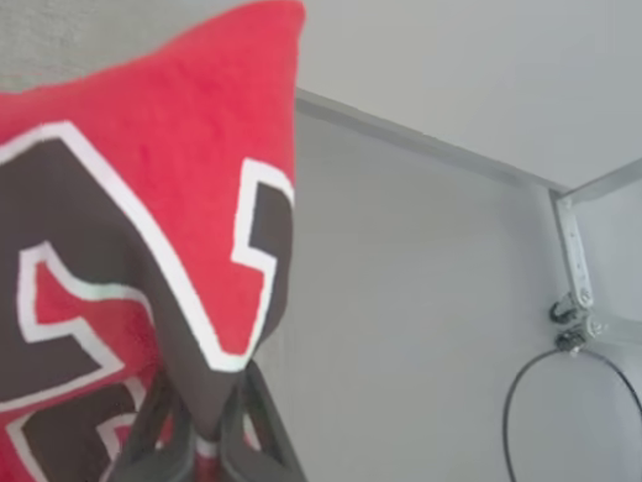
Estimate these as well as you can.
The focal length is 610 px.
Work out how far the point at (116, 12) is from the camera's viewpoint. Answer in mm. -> Maybe 323 mm.
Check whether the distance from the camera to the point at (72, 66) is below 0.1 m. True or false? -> False
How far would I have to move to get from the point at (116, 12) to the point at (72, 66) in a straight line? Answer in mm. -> The distance is about 55 mm.
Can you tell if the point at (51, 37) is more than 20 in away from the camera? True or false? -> False
